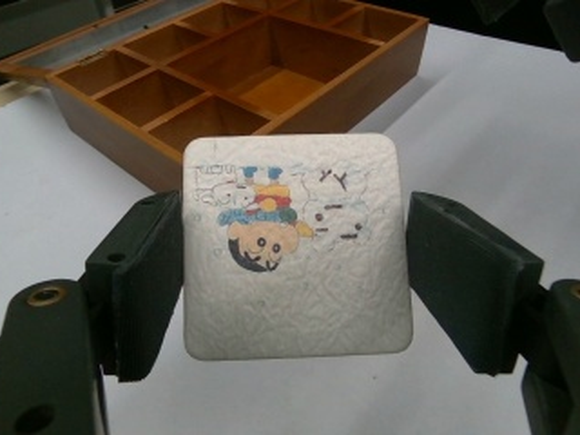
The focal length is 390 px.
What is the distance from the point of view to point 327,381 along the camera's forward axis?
0.19m

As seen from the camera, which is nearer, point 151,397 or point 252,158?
point 252,158

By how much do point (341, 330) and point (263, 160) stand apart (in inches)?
1.76

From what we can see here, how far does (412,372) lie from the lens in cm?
18.9

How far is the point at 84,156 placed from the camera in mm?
308

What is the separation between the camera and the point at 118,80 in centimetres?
34.0

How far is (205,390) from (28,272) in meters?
0.14

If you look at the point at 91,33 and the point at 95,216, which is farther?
the point at 91,33

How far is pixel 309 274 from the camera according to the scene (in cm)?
9.2

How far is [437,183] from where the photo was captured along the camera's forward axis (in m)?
0.28

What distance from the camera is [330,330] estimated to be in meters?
0.09

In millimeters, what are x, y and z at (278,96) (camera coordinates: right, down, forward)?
(-11, -108, 354)

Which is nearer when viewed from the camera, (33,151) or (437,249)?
(437,249)

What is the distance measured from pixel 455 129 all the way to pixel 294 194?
0.871 ft

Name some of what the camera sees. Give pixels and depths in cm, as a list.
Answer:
- box (238, 82): 36.7 cm
- tile (298, 245): 9.3 cm

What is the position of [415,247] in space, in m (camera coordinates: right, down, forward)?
(0.029, 0.007, 0.093)

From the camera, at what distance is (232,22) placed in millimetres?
398
